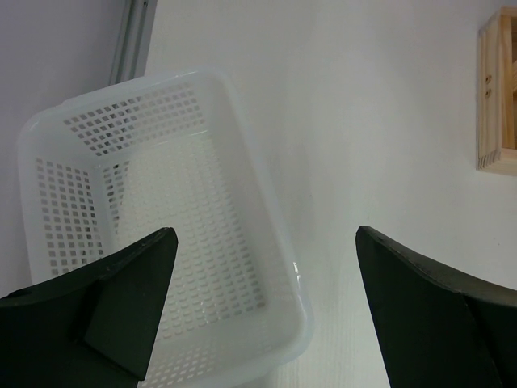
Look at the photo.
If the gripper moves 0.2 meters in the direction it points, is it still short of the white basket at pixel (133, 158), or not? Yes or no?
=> yes
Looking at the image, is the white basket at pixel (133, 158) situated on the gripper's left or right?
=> left
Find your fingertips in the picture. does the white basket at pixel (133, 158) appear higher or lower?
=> higher
